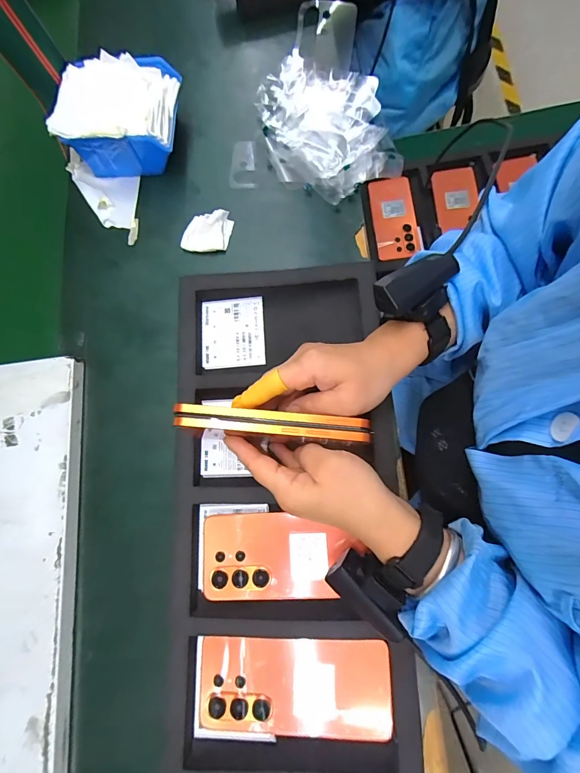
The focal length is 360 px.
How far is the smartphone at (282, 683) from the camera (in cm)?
32.2
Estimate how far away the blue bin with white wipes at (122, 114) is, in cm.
47.8
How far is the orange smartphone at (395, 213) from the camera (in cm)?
69.6
